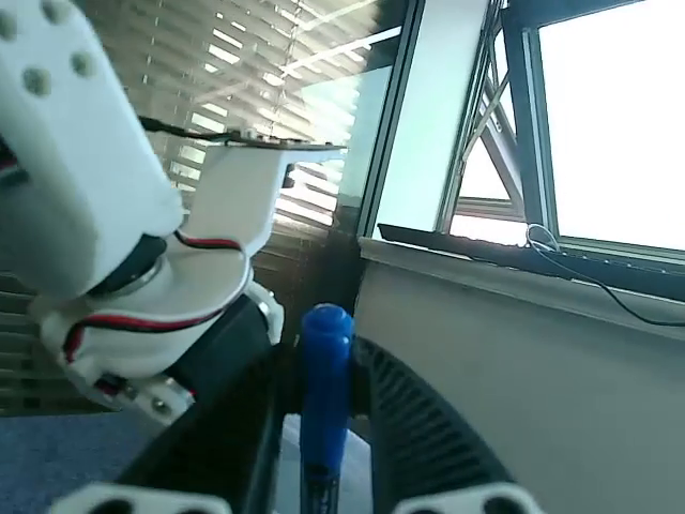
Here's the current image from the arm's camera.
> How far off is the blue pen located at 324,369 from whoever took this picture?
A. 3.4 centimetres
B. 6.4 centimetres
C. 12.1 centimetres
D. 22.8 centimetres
C
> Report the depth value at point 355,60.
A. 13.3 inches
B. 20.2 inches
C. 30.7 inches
C
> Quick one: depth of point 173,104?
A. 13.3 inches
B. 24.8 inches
B
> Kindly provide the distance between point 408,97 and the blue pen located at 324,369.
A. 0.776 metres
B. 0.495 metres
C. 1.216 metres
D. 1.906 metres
A
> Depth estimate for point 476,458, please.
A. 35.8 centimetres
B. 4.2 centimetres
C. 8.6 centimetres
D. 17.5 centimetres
C
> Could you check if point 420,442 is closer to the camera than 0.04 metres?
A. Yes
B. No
B
